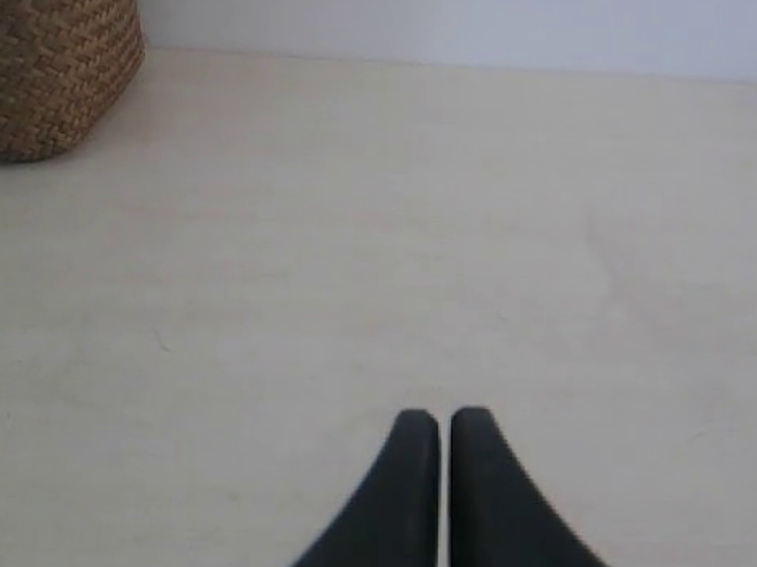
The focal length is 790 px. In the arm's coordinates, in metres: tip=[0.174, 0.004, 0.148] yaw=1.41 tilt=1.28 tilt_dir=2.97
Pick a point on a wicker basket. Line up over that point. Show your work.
Wicker basket: at (42, 47)
Where the gripper would land: below the image
Gap right in the image ≈ -0.227 m
Gap up in the image ≈ 0.361 m
Image right, in the arm's axes = (cos(yaw), sin(yaw)) = (cos(1.41), sin(1.41)) = (0.160, 0.987)
Image up, in the arm's axes = (-sin(yaw), cos(yaw)) = (-0.987, 0.160)
Move = gap right × image right + gap up × image up = -0.227 × (0.160, 0.987) + 0.361 × (-0.987, 0.160) = (-0.393, -0.166) m
Target = tip + move = (0.174, 0.004) + (-0.393, -0.166) = (-0.219, -0.162) m
Length of the move = √((-0.393)² + (-0.166)²) = 0.427 m
Already lined up (within 0.02 m)? 0.427 ≥ 0.02, so no
